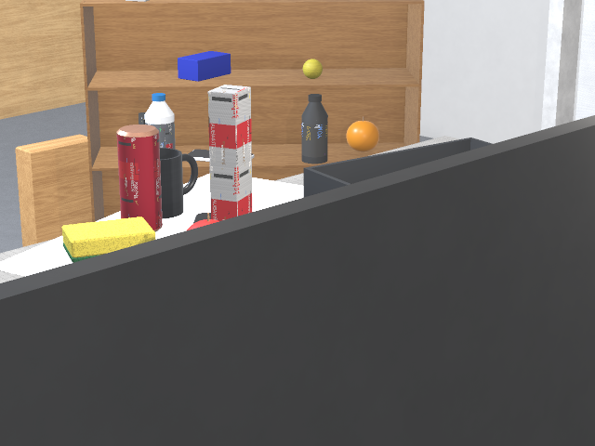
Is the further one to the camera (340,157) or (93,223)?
(340,157)

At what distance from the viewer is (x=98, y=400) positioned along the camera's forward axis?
2.149ft

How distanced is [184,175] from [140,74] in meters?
0.27

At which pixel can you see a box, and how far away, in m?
(230, 151), 1.410 m

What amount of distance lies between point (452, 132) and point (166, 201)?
139.22 inches

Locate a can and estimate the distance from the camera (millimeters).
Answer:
(139, 174), 1477 millimeters

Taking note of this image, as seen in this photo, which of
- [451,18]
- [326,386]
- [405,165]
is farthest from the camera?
[451,18]

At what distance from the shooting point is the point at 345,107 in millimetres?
2756

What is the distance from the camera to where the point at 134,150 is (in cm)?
146.7

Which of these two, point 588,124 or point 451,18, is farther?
point 451,18

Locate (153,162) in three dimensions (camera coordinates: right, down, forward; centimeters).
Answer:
(-18.1, -7.7, 148.2)

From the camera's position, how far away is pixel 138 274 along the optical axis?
2.148 feet

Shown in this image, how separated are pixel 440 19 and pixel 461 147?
10.493 feet

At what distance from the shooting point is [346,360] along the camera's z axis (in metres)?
0.80

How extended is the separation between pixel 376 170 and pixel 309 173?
0.13 meters

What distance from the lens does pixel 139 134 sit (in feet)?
4.80

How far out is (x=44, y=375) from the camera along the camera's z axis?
625 millimetres

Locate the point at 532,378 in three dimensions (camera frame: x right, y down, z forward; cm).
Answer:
(19.5, 12.9, 97.7)

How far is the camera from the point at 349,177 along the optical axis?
5.524 ft
